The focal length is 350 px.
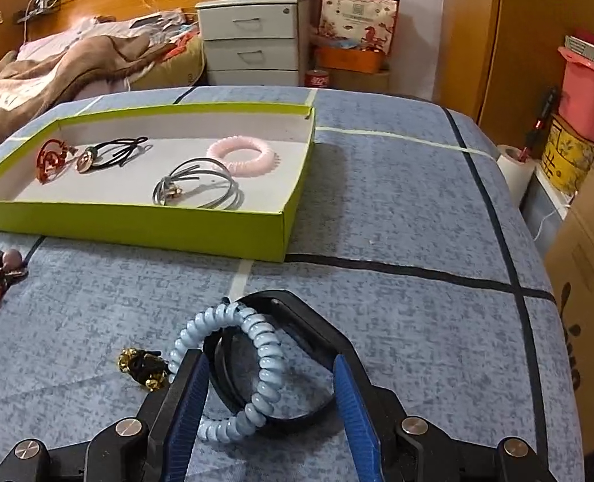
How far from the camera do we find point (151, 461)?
6.1cm

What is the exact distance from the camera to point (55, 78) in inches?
27.14

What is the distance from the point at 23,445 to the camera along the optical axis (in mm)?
54

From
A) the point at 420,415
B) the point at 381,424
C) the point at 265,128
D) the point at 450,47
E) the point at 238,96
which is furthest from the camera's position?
the point at 450,47

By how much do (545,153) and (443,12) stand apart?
94.0 centimetres

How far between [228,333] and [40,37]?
2571 mm

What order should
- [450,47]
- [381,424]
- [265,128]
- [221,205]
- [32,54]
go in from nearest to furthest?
[381,424] < [221,205] < [265,128] < [450,47] < [32,54]

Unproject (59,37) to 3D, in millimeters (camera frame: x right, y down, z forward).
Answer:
(-1282, -1191, 1393)

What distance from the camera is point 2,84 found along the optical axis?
1027 millimetres

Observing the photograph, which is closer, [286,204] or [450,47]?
[286,204]

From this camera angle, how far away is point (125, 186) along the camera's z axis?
0.797 feet

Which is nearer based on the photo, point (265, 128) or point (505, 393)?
point (505, 393)

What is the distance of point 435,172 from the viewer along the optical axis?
262 millimetres

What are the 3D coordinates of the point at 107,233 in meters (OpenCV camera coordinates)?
(-0.113, -0.006, 0.190)

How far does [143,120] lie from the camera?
0.973ft

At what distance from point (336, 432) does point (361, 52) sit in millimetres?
1579

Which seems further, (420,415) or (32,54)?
(32,54)

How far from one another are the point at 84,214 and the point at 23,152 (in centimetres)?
17.9

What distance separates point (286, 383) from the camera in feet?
0.452

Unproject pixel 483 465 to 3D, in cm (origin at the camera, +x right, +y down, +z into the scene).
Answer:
(4.6, 5.1, 6.2)

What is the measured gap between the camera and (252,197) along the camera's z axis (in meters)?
0.229

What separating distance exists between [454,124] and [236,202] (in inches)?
10.11

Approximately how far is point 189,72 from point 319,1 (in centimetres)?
68.3
